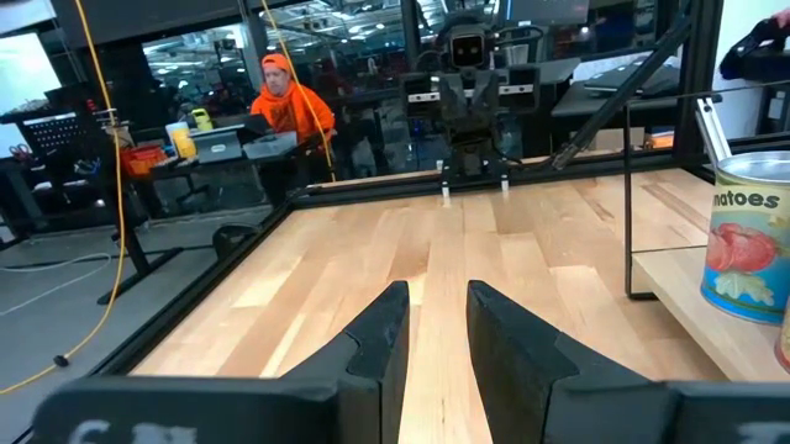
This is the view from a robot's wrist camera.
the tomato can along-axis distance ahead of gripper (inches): 5.3
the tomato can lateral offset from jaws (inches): right by 8.2
